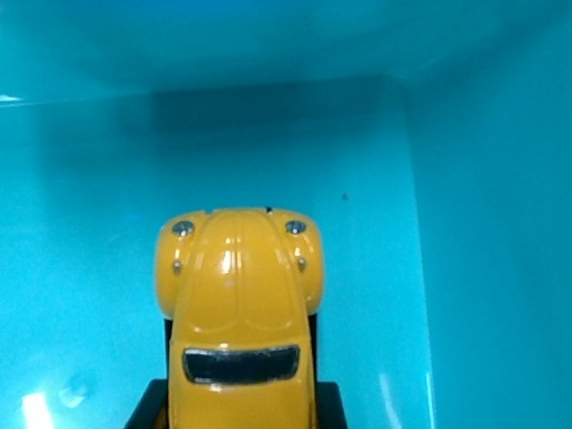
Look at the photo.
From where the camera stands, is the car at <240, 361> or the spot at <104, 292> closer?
The car at <240, 361>
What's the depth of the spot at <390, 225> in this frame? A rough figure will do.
23 centimetres
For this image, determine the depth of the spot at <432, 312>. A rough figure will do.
23 centimetres
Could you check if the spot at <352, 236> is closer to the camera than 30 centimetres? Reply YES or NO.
YES
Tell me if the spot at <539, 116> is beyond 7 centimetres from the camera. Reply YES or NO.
YES
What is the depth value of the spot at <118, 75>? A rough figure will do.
18 centimetres
